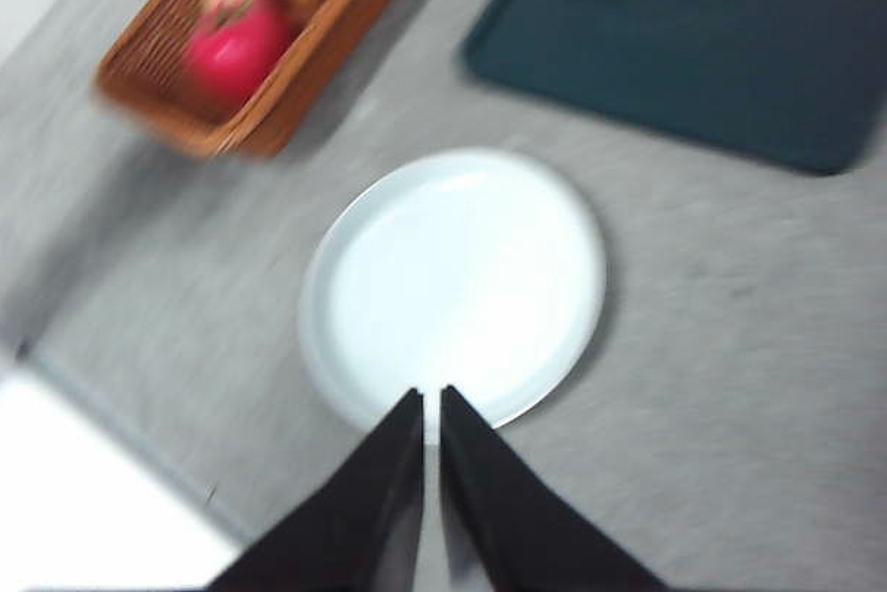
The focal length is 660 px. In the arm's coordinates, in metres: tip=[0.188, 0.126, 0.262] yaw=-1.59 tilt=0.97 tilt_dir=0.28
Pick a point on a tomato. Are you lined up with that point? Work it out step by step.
Tomato: at (238, 44)
Going straight down, the gripper lands at: (626, 555)
Offset right in the picture ≈ -0.221 m
Offset up in the picture ≈ 0.349 m
Picture right, in the arm's axes = (cos(yaw), sin(yaw)) = (cos(-1.59), sin(-1.59)) = (-0.019, -1.000)
Picture up, in the arm's axes = (-sin(yaw), cos(yaw)) = (1.000, -0.019)
Move = offset right × picture right + offset up × picture up = -0.221 × (-0.019, -1.000) + 0.349 × (1.000, -0.019) = (0.353, 0.214) m
Goal = tip + move = (0.188, 0.126) + (0.353, 0.214) = (0.541, 0.340) m
Distance to move = √(0.353² + 0.214²) = 0.413 m
Lined up (within 0.02 m)? 0.413 ≥ 0.02, so no
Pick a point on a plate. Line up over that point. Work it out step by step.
Plate: at (455, 284)
Going straight down, the gripper lands at: (626, 555)
Offset right in the picture ≈ -0.078 m
Offset up in the picture ≈ 0.153 m
Picture right, in the arm's axes = (cos(yaw), sin(yaw)) = (cos(-1.59), sin(-1.59)) = (-0.019, -1.000)
Picture up, in the arm's axes = (-sin(yaw), cos(yaw)) = (1.000, -0.019)
Move = offset right × picture right + offset up × picture up = -0.078 × (-0.019, -1.000) + 0.153 × (1.000, -0.019) = (0.154, 0.075) m
Goal = tip + move = (0.188, 0.126) + (0.154, 0.075) = (0.342, 0.201) m
Distance to move = √(0.154² + 0.075²) = 0.171 m
Lined up already (within 0.02 m)? 0.171 ≥ 0.02, so no
